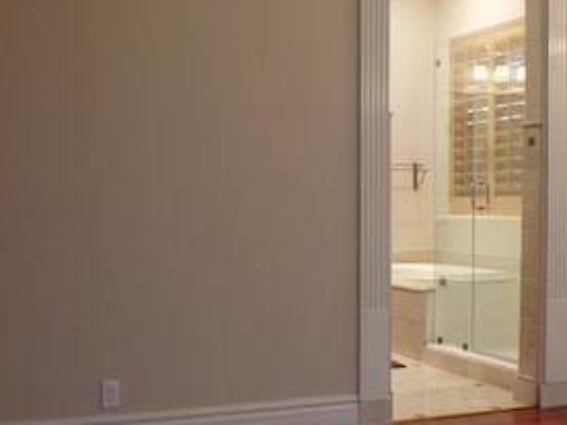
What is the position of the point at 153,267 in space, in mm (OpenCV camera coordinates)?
(-582, 250, 3686)

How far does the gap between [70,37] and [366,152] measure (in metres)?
1.47

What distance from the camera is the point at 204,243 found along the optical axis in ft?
12.4

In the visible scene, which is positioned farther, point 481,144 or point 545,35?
point 481,144

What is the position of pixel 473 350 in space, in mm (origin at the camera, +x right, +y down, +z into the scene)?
(1288, 934, 5503)

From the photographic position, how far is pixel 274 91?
12.8ft

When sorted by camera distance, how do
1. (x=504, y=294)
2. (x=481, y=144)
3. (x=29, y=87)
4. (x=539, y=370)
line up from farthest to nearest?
(x=481, y=144) → (x=504, y=294) → (x=539, y=370) → (x=29, y=87)

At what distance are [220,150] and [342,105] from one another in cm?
66

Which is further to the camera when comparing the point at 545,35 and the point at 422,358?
the point at 422,358

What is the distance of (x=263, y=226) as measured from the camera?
3870 mm

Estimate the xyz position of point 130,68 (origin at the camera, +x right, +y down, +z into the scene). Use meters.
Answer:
(-0.67, -0.63, 3.66)

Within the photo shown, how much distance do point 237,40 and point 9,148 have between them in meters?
1.13

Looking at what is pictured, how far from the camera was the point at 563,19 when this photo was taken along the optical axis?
14.9 feet

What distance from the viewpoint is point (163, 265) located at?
3703 mm

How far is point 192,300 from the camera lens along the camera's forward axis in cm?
375

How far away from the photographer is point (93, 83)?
11.8ft

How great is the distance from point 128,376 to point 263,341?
65 centimetres

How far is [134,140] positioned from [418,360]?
123 inches

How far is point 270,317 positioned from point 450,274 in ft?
8.42

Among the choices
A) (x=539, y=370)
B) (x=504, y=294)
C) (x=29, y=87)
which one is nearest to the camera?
(x=29, y=87)

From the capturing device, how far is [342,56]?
402 centimetres

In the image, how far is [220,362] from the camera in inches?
149

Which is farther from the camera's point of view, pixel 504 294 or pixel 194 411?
pixel 504 294
